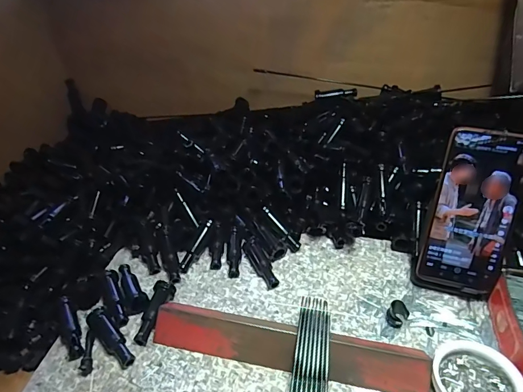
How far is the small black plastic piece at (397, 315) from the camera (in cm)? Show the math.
Endpoints: (397, 299), (397, 328)
Real size ≈ 2.9 cm
Apparent size = 328 − 299 = 29 px
Focal length ≈ 390 px
Depth = focal length × real size / apparent size = 390 × 2.9 / 29 = 39.0 cm
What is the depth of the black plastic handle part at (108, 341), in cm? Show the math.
Endpoints: (90, 312), (131, 365)
Real size ≈ 6.6 cm
Apparent size = √((131 − 90)² + (365 − 312)²) = 67 px
Depth = focal length × real size / apparent size = 390 × 6.6 / 67 = 38.4 cm
